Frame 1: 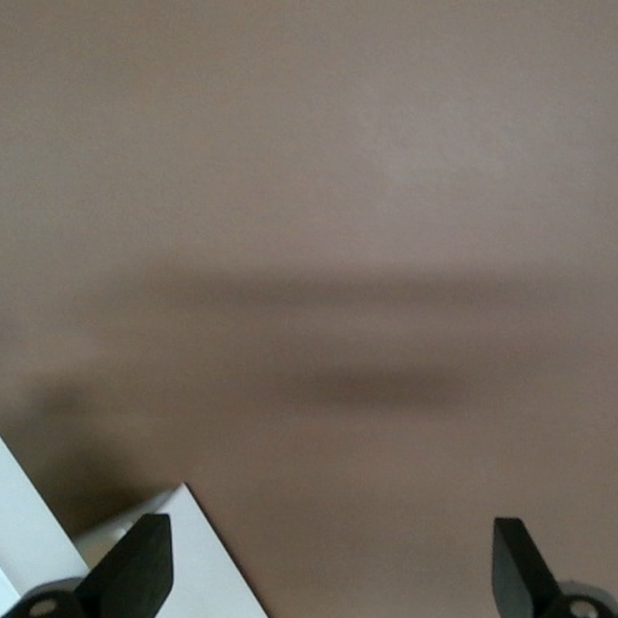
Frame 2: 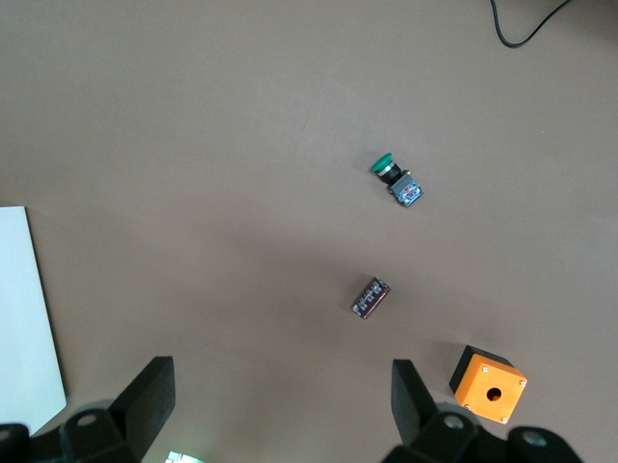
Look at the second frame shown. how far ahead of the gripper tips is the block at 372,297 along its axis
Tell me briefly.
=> Approx. 39.5cm.
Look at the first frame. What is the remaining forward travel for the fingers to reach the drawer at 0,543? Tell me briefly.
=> The drawer at 0,543: 21.1cm.
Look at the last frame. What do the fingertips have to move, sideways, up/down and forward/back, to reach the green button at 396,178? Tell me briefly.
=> The fingertips need to go 13.7cm to the right, 9.5cm up and 38.9cm forward.
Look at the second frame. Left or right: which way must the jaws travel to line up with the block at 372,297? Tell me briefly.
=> My answer: right.
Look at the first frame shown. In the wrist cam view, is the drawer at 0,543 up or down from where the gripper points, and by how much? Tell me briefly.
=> I'd say 11.5cm down.
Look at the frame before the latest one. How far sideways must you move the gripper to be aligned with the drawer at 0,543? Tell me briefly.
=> It comes to 25.1cm to the left.
